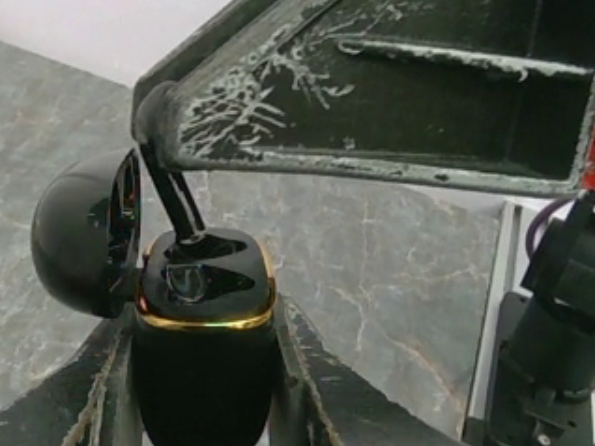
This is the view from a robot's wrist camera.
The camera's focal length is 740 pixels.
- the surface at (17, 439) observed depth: 8 cm
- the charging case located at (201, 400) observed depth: 12 cm
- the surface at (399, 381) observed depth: 53 cm
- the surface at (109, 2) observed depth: 87 cm
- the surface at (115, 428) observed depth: 9 cm
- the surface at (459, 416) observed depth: 51 cm
